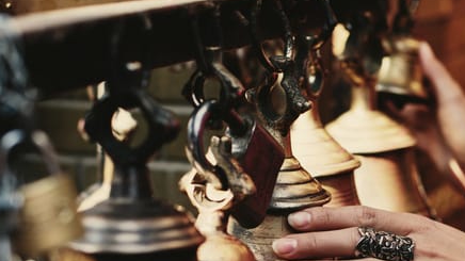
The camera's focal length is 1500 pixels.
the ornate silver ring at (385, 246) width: 0.018 m
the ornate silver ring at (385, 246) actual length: 0.036 m
